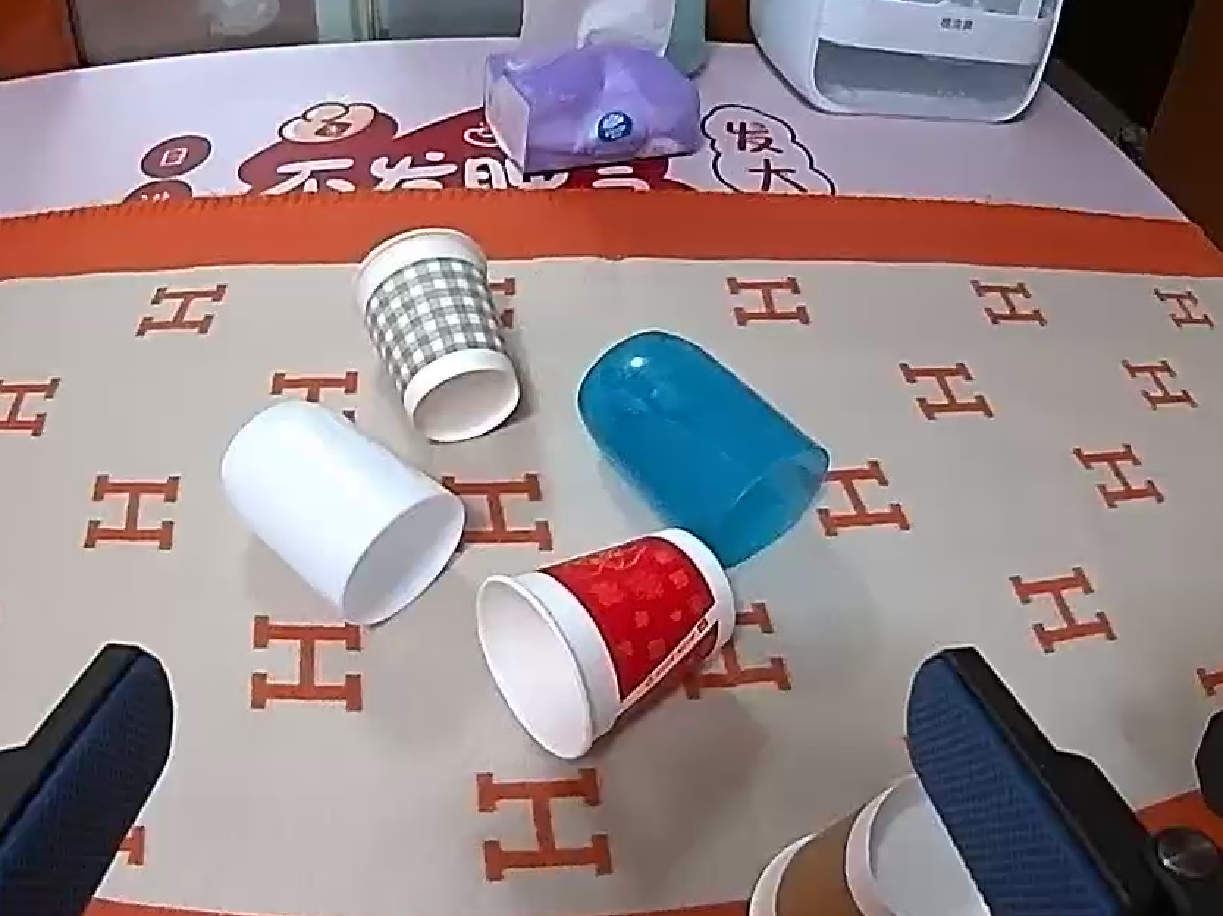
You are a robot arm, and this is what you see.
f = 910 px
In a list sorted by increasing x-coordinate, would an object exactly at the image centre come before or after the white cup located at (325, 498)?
after

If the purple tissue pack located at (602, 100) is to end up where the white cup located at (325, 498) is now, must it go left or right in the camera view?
left

